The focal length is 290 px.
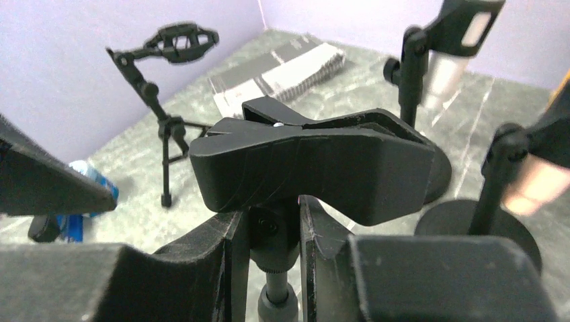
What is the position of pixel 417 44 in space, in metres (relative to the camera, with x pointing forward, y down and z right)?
(0.244, -0.097, 0.107)

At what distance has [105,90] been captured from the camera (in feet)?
1.871

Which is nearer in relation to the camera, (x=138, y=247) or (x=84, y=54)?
(x=138, y=247)

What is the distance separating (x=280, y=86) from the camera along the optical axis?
0.546 metres

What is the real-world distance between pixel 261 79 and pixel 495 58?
39.9cm

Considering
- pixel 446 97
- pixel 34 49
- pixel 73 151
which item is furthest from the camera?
pixel 73 151

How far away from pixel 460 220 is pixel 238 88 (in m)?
0.446

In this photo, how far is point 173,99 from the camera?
0.642m

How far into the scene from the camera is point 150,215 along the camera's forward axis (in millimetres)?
440

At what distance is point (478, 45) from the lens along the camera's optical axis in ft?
0.795

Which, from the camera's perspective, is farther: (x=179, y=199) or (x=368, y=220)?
(x=179, y=199)

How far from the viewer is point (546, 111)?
7.33 inches

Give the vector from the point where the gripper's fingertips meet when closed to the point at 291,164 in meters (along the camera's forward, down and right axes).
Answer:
(-0.049, -0.017, 0.006)

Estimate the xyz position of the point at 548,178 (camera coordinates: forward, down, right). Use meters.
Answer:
(0.197, 0.013, 0.176)

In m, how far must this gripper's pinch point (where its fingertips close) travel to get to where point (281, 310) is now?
0.065

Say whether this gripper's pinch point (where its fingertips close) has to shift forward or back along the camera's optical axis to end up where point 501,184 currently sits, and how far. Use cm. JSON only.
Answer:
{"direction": "forward", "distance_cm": 6.0}

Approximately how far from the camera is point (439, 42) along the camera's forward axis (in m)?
0.246

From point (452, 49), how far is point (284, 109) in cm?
19.6

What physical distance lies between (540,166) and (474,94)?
0.963 ft

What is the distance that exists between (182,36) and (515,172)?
0.398 metres

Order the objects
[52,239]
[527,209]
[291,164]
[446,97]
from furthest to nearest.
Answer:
[52,239]
[446,97]
[527,209]
[291,164]

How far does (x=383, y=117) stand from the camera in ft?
0.373

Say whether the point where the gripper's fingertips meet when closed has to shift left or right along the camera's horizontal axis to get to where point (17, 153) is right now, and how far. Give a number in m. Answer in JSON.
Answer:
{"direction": "left", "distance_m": 0.142}

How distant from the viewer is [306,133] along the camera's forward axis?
0.099 metres

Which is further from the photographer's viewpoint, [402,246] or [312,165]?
[312,165]

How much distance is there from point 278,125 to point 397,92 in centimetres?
42.9

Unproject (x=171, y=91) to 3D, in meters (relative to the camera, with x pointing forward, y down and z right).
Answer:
(0.661, -0.155, -0.271)
